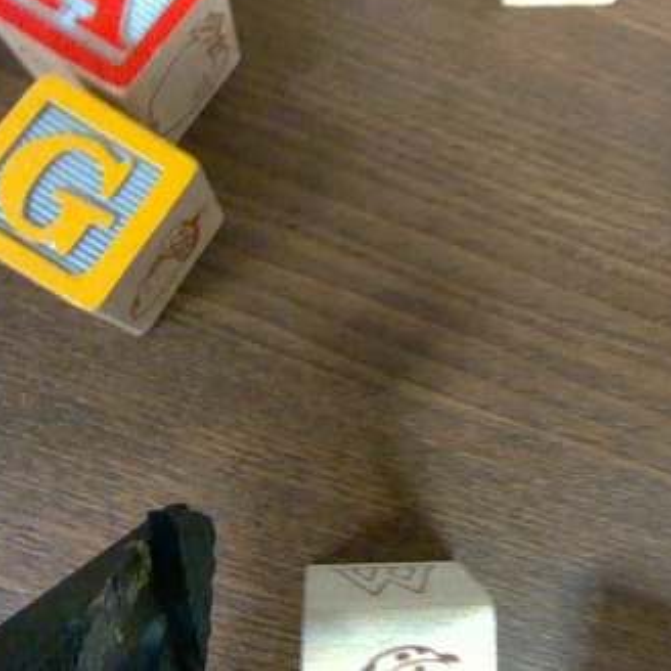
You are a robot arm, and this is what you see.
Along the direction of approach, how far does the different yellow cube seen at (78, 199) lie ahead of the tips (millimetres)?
For the fingertips to be even with the different yellow cube seen at (78, 199), the arm must advance 35 mm.
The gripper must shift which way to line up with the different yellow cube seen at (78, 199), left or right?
In the photo, the different yellow cube seen at (78, 199) is found to the left of the gripper.
